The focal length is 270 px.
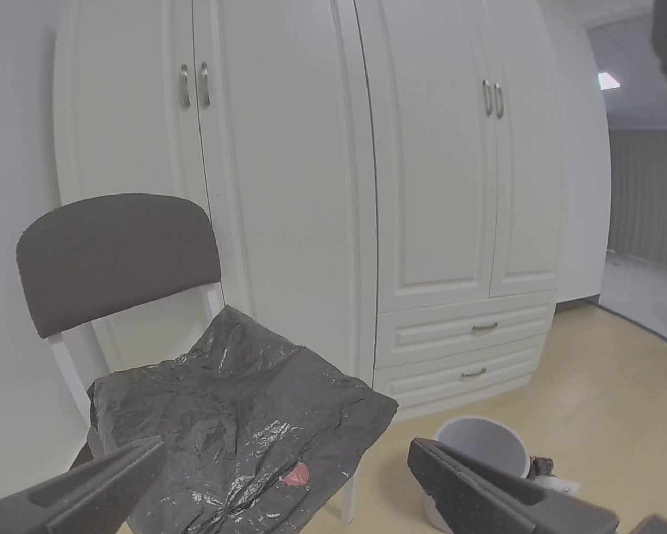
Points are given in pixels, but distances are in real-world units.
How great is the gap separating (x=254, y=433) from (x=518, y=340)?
1.03 metres

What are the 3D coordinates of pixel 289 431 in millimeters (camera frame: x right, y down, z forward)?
(-48, 198, 281)

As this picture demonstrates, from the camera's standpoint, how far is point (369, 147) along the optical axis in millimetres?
639

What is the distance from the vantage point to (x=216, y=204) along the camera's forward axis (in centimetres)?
57.5

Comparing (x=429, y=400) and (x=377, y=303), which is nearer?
(x=377, y=303)

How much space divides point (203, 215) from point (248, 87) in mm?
314

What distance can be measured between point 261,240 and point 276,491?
0.52 m

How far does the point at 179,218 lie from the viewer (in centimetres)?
48.3

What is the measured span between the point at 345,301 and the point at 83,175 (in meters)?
0.75

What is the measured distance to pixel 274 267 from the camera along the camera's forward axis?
0.64m

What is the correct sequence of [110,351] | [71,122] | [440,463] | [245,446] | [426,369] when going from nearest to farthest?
1. [440,463]
2. [245,446]
3. [71,122]
4. [110,351]
5. [426,369]

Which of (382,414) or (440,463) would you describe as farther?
(382,414)

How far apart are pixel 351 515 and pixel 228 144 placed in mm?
934

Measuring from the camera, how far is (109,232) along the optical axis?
1.163ft

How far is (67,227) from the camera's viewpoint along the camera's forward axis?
0.29 m

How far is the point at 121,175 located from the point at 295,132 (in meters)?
0.42

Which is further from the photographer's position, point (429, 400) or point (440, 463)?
point (429, 400)

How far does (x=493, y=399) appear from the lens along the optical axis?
94.8cm

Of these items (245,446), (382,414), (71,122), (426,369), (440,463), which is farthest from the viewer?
(426,369)

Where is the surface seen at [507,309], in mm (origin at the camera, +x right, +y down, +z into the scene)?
(612, 125, 858)

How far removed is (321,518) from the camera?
503mm

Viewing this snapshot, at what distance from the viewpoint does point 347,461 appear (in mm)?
271

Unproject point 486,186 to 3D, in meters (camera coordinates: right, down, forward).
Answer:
(0.447, -0.242, 0.742)
